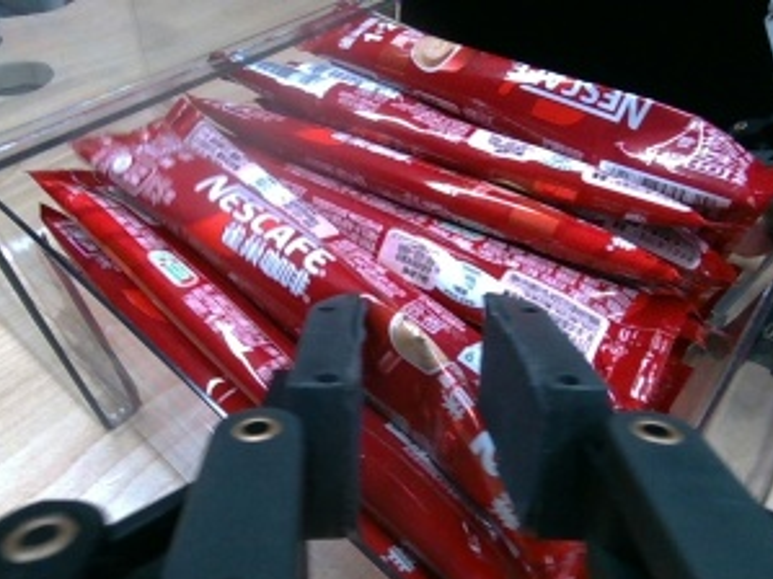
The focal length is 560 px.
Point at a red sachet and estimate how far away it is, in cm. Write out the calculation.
Position in the image: (430, 187)
Edge pixels: (200, 108), (717, 289)
Size in the image = √((717 - 200)² + (289 - 108)²) = 548 px
True size ≈ 14.4 cm
Distance = focal length · true size / size in the image = 560 · 14.4 / 548 = 14.7 cm
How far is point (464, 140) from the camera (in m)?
0.14
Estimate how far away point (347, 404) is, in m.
0.07
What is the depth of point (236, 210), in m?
0.13
